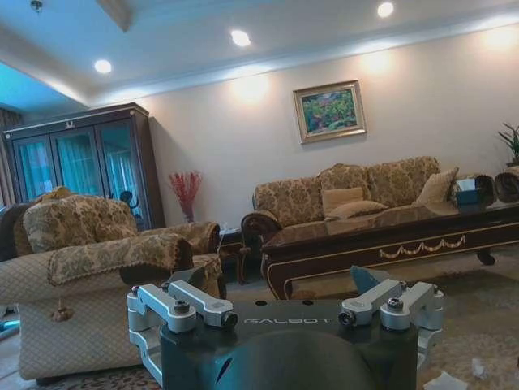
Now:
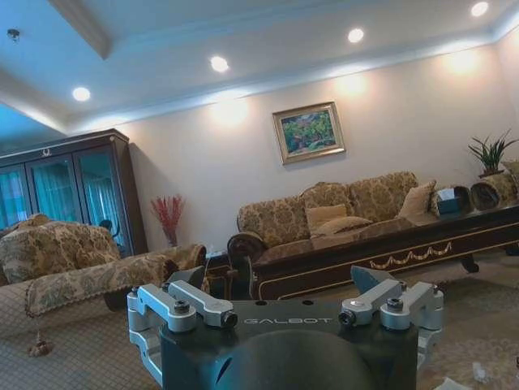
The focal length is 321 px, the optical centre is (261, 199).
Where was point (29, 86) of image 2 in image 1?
[53, 58]
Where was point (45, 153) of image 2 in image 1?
[68, 125]
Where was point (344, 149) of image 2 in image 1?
[365, 131]
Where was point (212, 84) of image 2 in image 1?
[232, 59]
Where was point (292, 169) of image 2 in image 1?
[310, 149]
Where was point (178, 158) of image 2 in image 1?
[196, 134]
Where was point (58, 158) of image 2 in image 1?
[81, 130]
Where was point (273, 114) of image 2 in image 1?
[294, 92]
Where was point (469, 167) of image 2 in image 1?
[496, 154]
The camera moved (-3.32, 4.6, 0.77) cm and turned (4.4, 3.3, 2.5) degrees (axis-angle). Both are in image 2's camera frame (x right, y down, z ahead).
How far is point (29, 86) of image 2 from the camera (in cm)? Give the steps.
Match in image 1: (53, 58)
Lens distortion: small
Corrected for the turn = (53, 58) rotated by (-4.4, -3.3, -2.5) degrees = (27, 91)
Parallax in y = 91 − 86 = 5 px, too small to triangulate
Depth ≈ 319.9 cm
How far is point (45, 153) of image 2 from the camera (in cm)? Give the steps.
Match in image 1: (68, 125)
Lens distortion: small
Corrected for the turn = (68, 125) rotated by (-4.4, -3.3, -2.5) degrees = (42, 157)
Parallax in y = 157 − 153 = 4 px, too small to triangulate
Depth ≈ 352.9 cm
